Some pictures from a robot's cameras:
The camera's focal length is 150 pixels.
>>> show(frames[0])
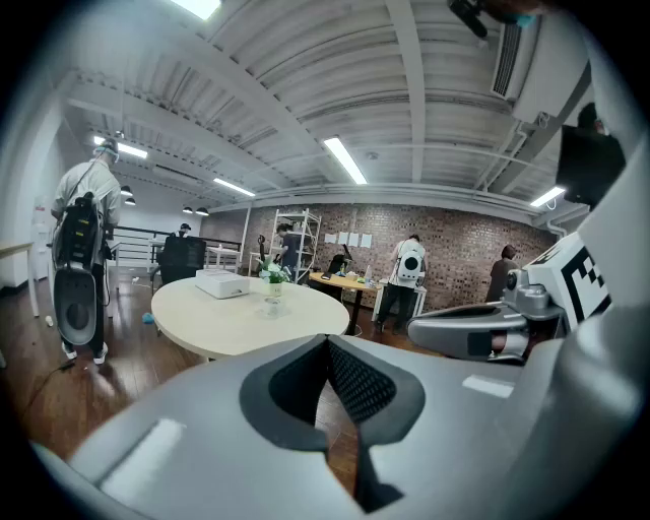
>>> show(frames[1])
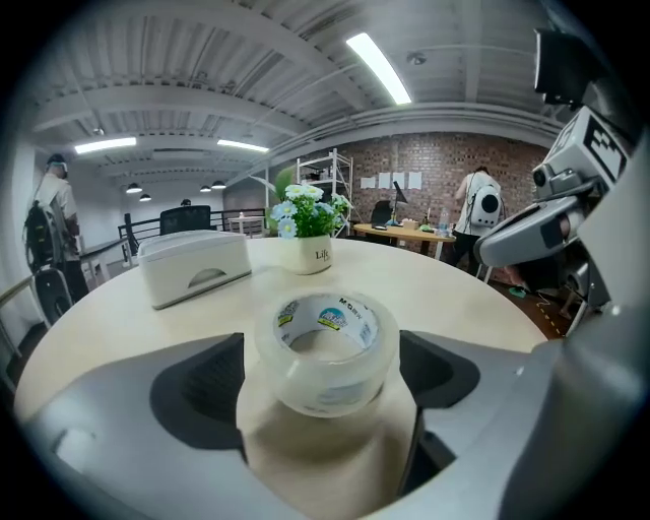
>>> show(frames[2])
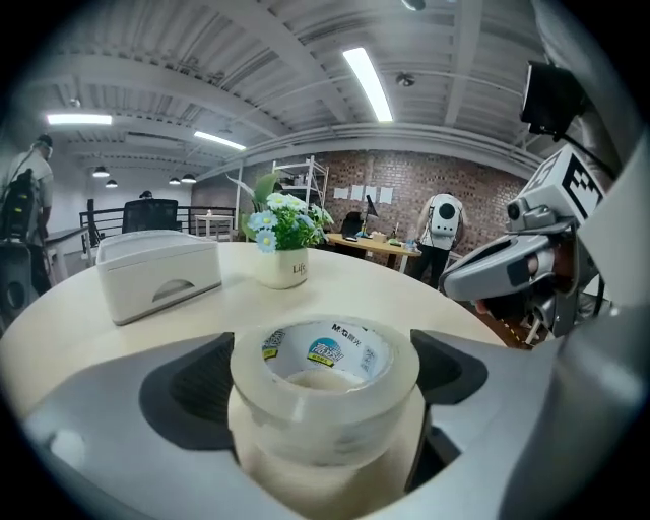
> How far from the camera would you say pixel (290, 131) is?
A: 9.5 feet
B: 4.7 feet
A: 9.5 feet
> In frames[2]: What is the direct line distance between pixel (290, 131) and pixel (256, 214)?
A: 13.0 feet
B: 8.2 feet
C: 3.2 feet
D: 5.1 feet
A: 13.0 feet
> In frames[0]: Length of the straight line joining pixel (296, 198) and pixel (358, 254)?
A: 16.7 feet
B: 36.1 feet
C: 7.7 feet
C: 7.7 feet
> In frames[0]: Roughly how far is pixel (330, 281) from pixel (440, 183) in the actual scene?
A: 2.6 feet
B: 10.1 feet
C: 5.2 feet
B: 10.1 feet
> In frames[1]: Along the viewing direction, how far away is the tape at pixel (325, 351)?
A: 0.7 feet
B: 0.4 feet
B: 0.4 feet
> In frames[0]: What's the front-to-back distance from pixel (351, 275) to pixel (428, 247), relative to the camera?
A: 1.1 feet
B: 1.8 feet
B: 1.8 feet
